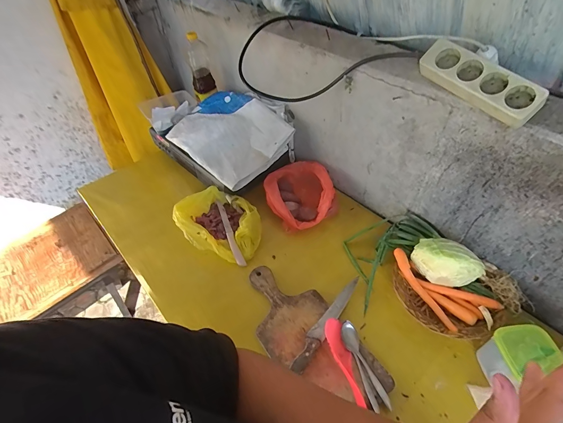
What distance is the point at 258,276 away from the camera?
746 mm

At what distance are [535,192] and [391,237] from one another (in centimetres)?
30.1

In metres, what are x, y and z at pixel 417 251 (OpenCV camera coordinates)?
(0.311, 0.090, 0.695)

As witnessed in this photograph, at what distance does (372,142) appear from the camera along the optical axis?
2.507ft

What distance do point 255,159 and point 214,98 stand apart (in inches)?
11.74

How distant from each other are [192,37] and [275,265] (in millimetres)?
739

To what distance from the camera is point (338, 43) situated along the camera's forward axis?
2.257 feet

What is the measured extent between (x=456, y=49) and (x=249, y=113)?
0.594 metres

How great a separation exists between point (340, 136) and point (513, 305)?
557 millimetres

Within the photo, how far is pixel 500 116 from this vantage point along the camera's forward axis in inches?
19.68

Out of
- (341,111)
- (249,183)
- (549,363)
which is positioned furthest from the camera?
(249,183)

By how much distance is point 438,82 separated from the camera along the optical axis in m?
0.547

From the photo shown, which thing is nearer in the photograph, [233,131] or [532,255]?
[532,255]

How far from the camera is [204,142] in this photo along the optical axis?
92.8cm

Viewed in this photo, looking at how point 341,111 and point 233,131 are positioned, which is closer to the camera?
point 341,111

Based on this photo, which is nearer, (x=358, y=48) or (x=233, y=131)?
(x=358, y=48)

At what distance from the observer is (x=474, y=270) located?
0.640 metres

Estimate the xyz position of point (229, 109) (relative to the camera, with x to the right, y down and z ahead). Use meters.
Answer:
(-0.171, -0.335, 0.997)

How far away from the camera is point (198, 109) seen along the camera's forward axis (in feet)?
3.315

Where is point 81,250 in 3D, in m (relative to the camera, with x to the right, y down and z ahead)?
(-0.793, 0.155, 1.208)

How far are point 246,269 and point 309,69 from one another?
1.754 feet

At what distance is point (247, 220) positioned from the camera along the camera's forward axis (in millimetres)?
802

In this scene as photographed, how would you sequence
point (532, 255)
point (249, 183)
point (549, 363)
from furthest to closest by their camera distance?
point (249, 183)
point (532, 255)
point (549, 363)
